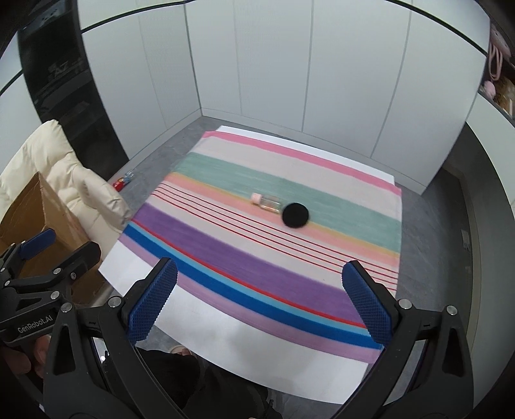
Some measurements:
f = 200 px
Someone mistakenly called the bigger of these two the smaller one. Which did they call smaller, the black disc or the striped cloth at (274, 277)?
the striped cloth

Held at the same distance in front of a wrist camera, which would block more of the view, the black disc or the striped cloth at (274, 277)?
the striped cloth

